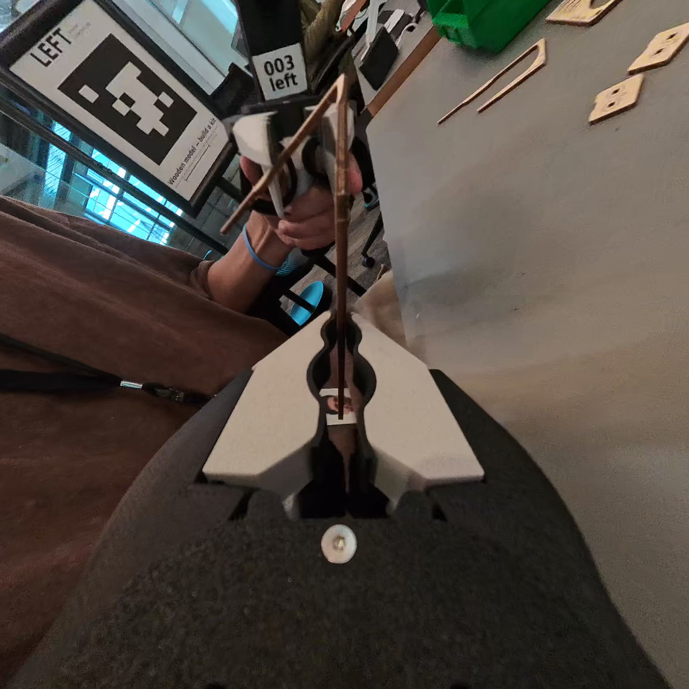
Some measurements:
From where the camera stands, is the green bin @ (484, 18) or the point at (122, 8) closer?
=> green bin @ (484, 18)
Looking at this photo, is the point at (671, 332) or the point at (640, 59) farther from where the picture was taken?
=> point at (640, 59)
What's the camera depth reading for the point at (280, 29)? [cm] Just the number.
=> 21.1
